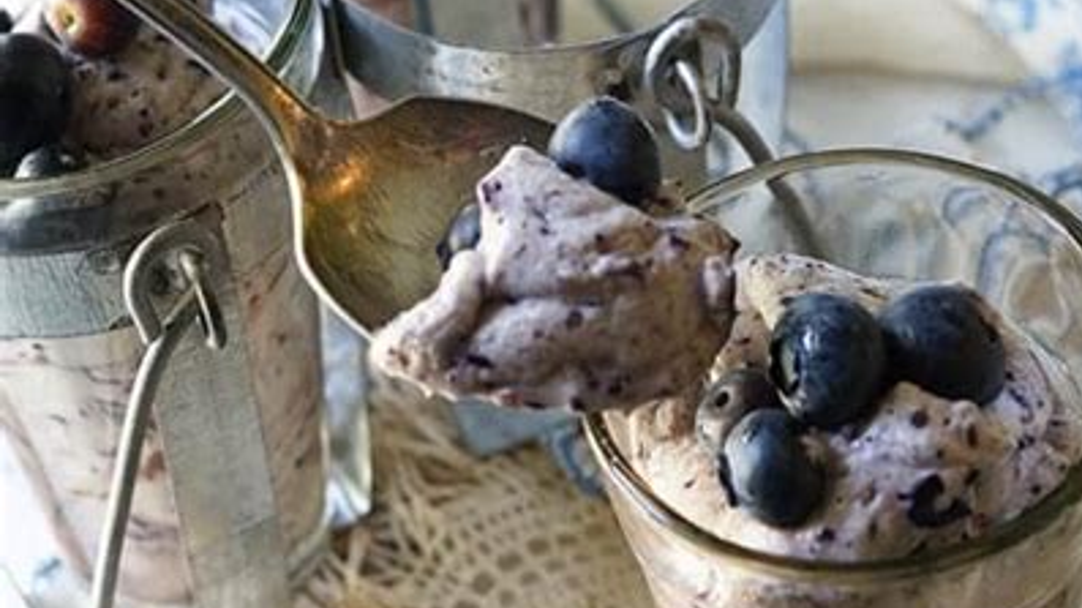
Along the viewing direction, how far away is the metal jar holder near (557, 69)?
0.531 m.

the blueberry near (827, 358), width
0.014 m.

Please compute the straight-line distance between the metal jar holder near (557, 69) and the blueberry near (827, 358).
0.085 m.

